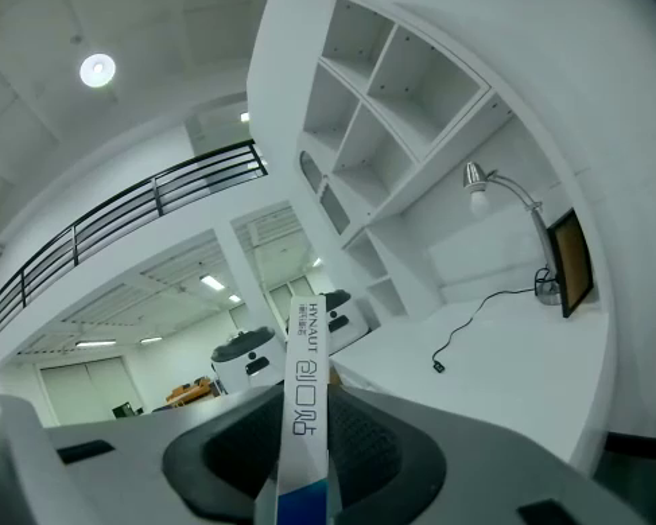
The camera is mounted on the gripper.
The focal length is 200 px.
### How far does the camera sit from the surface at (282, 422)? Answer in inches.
3.1 in

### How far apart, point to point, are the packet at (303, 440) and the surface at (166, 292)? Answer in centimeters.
398.8 cm

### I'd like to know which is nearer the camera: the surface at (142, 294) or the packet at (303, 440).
the packet at (303, 440)

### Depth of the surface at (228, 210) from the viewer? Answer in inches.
88.6 in

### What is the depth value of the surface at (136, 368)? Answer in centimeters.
418.2 cm

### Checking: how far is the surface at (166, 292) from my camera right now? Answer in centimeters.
287.8 cm

